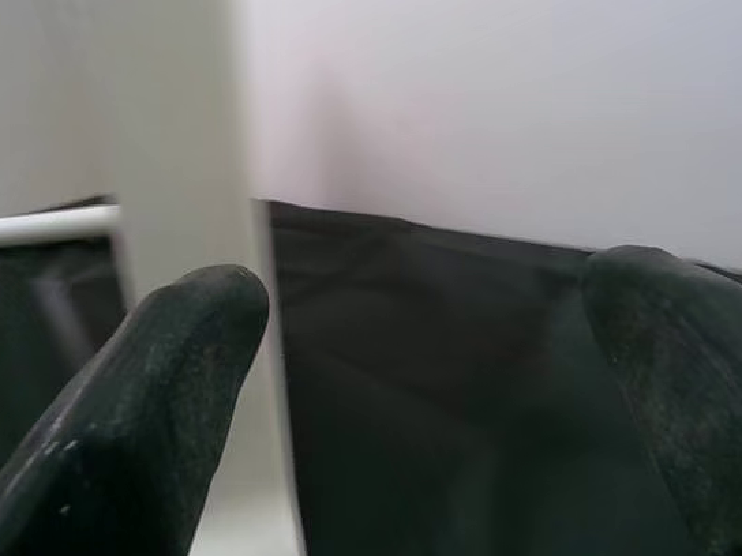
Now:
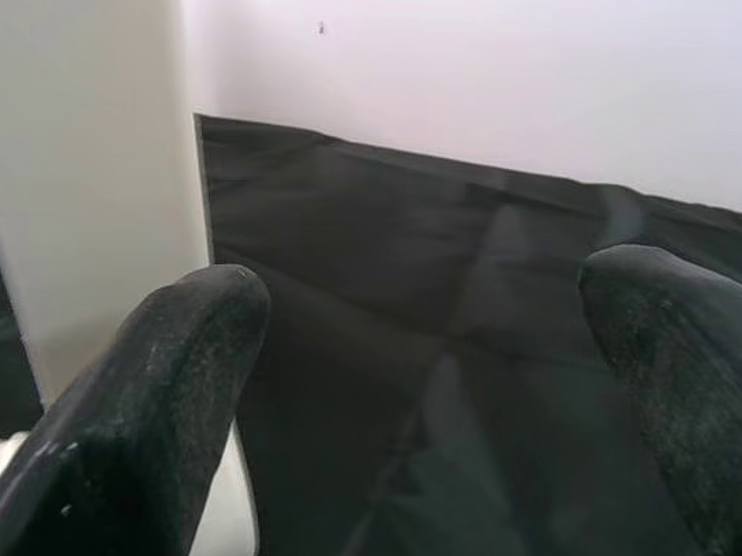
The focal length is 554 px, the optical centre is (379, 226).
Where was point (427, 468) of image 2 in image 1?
out of view
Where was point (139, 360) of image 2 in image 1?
on the gripper
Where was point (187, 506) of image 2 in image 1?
on the gripper
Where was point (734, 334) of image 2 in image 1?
on the gripper
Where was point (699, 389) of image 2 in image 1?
on the gripper
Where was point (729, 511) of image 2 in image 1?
on the gripper
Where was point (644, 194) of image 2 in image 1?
out of view
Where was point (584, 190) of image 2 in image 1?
hidden
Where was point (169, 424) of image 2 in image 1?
on the gripper
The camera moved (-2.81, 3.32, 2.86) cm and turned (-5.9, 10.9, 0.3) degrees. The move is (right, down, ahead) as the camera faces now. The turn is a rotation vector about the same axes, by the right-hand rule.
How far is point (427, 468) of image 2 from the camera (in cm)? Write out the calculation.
Same point in image 1: out of view, so can't triangulate
Depth: about 19.9 cm
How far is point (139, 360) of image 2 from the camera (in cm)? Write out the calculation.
Same point in image 1: it moves with the camera, so can't triangulate
Depth: about 6.3 cm
